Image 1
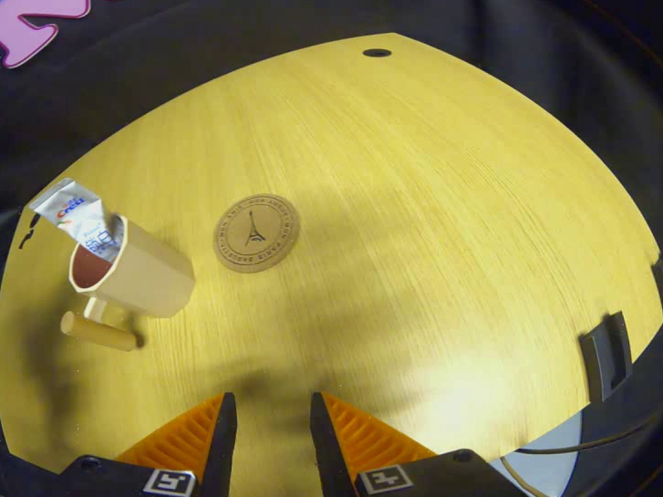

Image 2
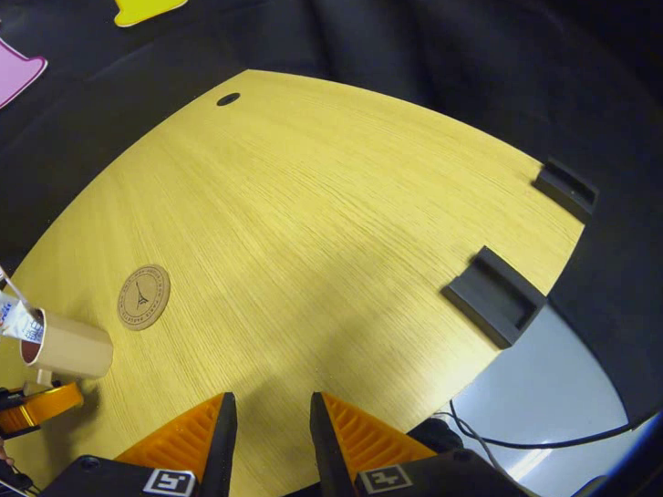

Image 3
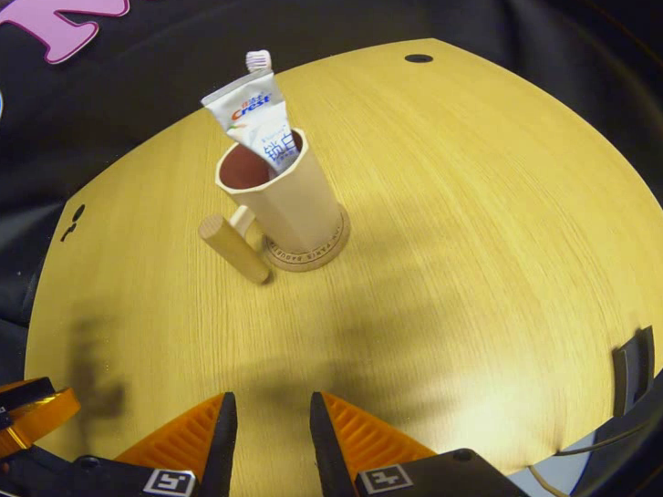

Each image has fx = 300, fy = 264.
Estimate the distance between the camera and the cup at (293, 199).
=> It's 22.0 centimetres away.
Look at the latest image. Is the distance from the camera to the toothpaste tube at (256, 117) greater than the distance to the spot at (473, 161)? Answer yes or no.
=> no
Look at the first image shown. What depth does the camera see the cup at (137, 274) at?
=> Close to 20.4 centimetres.
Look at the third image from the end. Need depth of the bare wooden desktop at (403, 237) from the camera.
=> It's about 26.4 centimetres away.
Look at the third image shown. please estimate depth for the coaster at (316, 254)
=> That's 28.7 centimetres.
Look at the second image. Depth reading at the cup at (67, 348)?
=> 20.2 centimetres, roughly.
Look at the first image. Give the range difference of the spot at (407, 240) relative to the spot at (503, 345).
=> Looks like 6.2 centimetres.
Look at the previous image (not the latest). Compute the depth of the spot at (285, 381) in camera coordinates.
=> Somewhere near 22.1 centimetres.
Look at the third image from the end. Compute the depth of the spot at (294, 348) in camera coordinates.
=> It's about 23.0 centimetres away.
